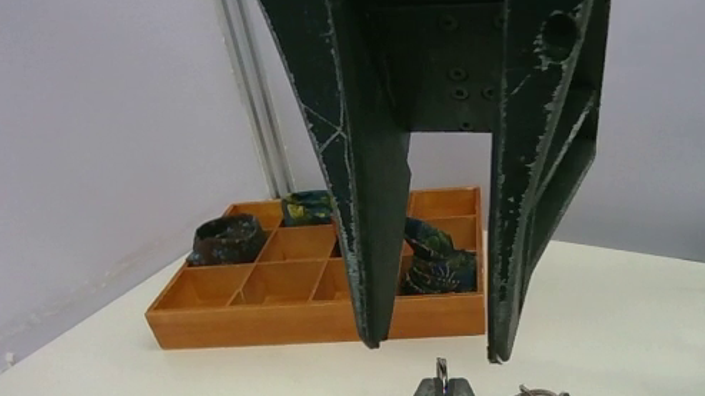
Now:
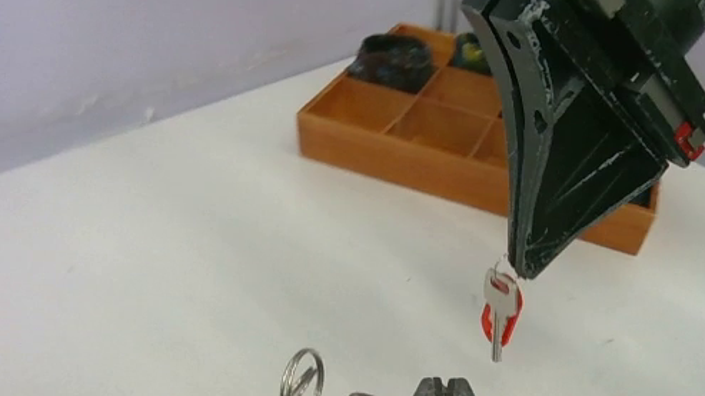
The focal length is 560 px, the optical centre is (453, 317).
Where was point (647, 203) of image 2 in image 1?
[474, 287]
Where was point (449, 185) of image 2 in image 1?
[301, 330]
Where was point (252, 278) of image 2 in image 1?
out of view
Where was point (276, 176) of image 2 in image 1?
[141, 375]
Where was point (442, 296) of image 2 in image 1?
out of view
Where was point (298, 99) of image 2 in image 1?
[153, 298]
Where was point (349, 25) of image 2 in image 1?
[189, 219]
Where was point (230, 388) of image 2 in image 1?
out of view
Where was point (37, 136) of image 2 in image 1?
out of view
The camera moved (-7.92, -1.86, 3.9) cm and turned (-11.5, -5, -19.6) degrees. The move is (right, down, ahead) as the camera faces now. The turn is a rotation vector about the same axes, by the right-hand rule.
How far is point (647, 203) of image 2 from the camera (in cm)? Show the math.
Match in image 1: (474, 287)
Lens distortion: small
Without the rotation = (474, 287) rotated by (11.5, 5, 19.6) degrees = (553, 191)
Parallax in x = 553 - 647 = -94 px
Pixels from centre = 553 - 453 = 100 px
Depth = (focal length * move right - pixels from centre * move ahead) / parallax = (560 * (-7.92) - 100 * 3.9) / (-94) = (-4435.2 - 390) / (-94) = -4825.2 / (-94) = 51.3 cm
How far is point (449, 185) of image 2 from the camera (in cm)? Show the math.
Match in image 1: (301, 330)
Lens distortion: small
Without the rotation = (301, 330) rotated by (11.5, 5, 19.6) degrees = (372, 175)
Parallax in x = 372 - 449 = -77 px
Pixels from centre = 372 - 453 = -81 px
Depth = (focal length * move right - pixels from centre * move ahead) / parallax = (560 * (-7.92) - (-81) * 3.9) / (-77) = (-4435.2 - (-315.9)) / (-77) = -4119.3 / (-77) = 53.5 cm
